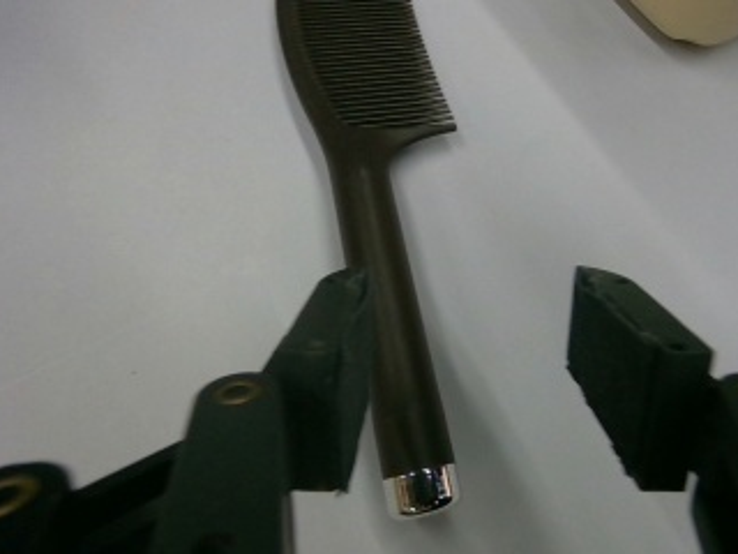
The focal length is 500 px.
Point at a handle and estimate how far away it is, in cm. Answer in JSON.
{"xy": [404, 412], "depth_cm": 13.3}
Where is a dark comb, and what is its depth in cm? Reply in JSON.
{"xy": [360, 72], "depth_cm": 17.5}
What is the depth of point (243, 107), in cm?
17.9
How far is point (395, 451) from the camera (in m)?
0.131
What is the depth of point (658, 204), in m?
0.171
